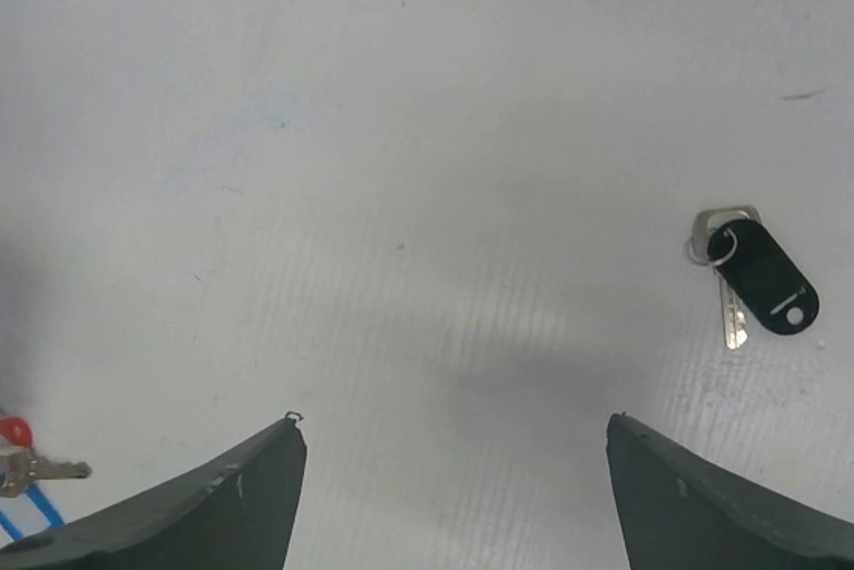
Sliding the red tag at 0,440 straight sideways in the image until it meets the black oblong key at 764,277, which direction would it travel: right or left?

right

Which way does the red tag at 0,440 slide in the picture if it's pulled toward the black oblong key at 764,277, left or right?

right

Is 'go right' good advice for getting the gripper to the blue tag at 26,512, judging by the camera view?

no

